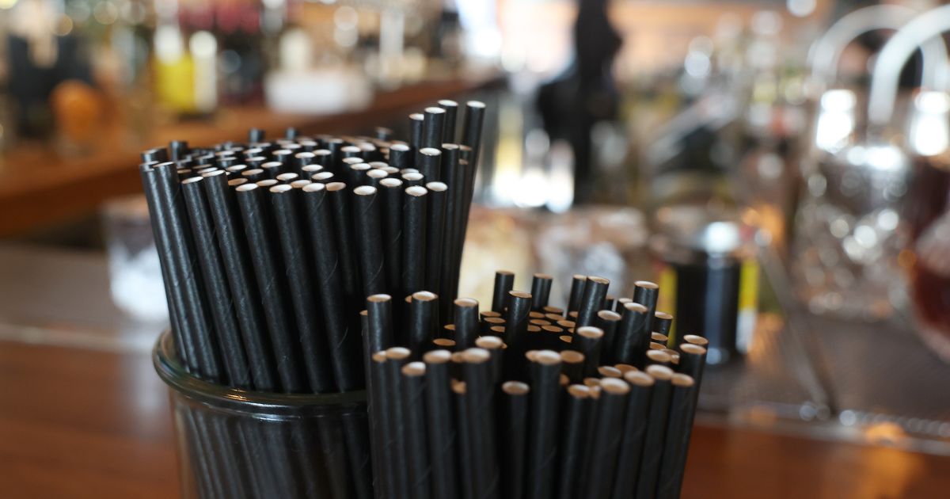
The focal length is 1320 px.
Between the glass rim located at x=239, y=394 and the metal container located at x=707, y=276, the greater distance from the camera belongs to the metal container.
